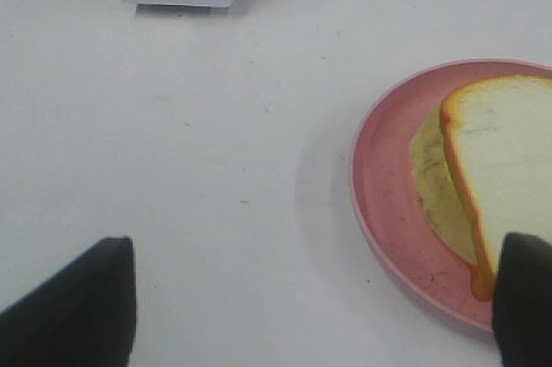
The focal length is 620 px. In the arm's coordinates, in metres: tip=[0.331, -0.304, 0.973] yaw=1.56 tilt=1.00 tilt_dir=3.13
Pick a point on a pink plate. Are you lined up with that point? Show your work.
Pink plate: pixel (385, 205)
Spot straight below the gripper: below the image
Error right in the image ≈ 0.051 m
Error up in the image ≈ 0.149 m
Image right, in the arm's axes = (cos(yaw), sin(yaw)) = (cos(1.56), sin(1.56)) = (0.011, 1.000)
Image up, in the arm's axes = (-sin(yaw), cos(yaw)) = (-1.000, 0.011)
Move = error right · image right + error up · image up = 0.051 · (0.011, 1.000) + 0.149 · (-1.000, 0.011) = (-0.148, 0.053) m
New position = tip + move = (0.331, -0.304) + (-0.148, 0.053) = (0.183, -0.251) m
Distance to move = √((-0.148)² + 0.053²) = 0.157 m
Lined up (within 0.02 m)? 0.157 ≥ 0.02, so no
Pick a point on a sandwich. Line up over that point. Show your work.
Sandwich: pixel (547, 180)
Spot straight below the gripper: below the image
Error right in the image ≈ 0.141 m
Error up in the image ≈ 0.140 m
Image right, in the arm's axes = (cos(yaw), sin(yaw)) = (cos(1.56), sin(1.56)) = (0.011, 1.000)
Image up, in the arm's axes = (-sin(yaw), cos(yaw)) = (-1.000, 0.011)
Move = error right · image right + error up · image up = 0.141 · (0.011, 1.000) + 0.140 · (-1.000, 0.011) = (-0.138, 0.143) m
New position = tip + move = (0.331, -0.304) + (-0.138, 0.143) = (0.193, -0.161) m
Distance to move = √((-0.138)² + 0.143²) = 0.199 m
Lined up to begin with (within 0.02 m)? 0.199 ≥ 0.02, so no
